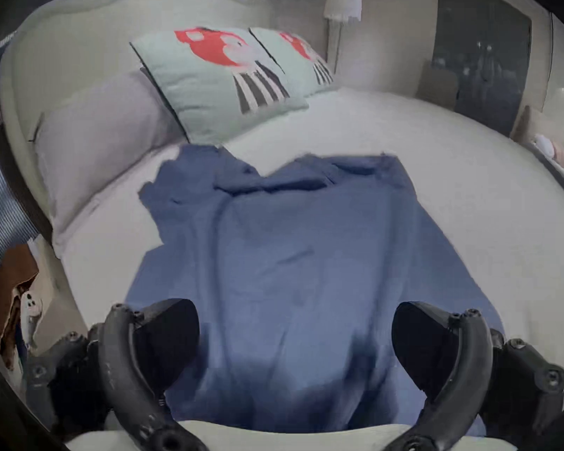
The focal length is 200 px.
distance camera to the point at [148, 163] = 0.353 m.
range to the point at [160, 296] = 0.149 m.
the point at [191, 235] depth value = 0.205 m.
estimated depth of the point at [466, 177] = 0.277 m.
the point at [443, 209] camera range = 0.223 m.
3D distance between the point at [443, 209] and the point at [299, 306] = 0.243 m.
